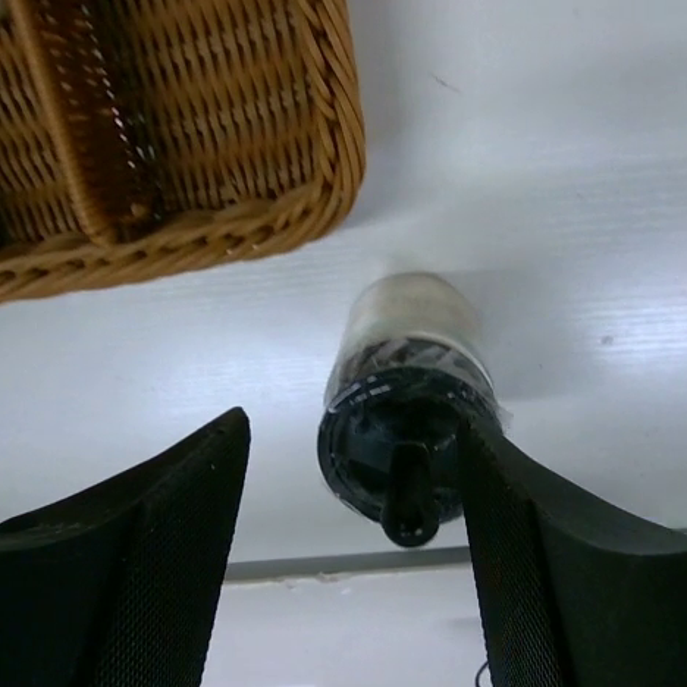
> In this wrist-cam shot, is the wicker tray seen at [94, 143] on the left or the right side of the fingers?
Left
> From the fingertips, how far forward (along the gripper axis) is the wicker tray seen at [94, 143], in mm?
118 mm
